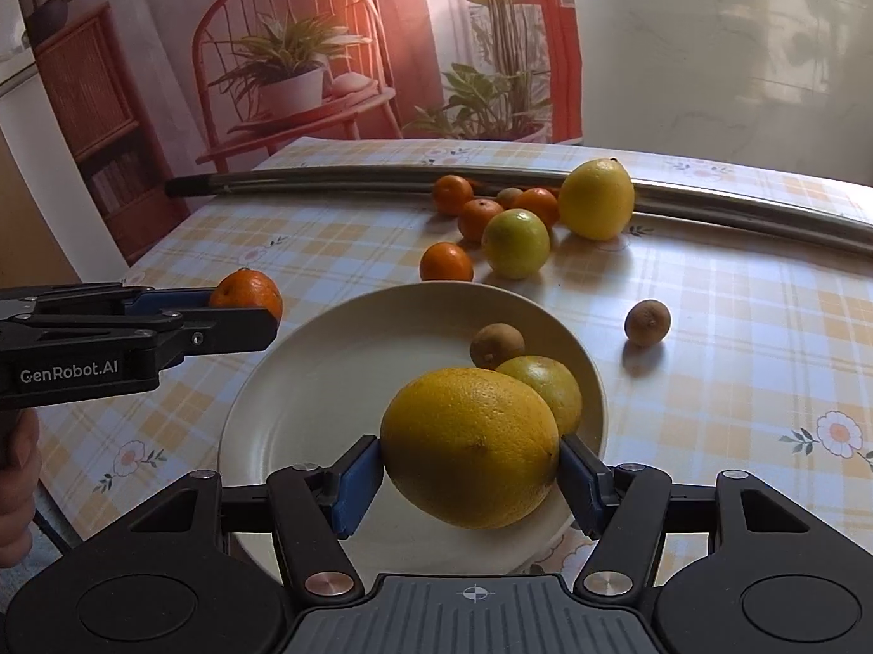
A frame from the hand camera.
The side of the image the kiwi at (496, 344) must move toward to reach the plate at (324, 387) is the left.
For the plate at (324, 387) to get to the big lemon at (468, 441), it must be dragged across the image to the right.
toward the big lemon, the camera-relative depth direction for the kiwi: closer
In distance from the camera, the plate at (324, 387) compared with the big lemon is farther.
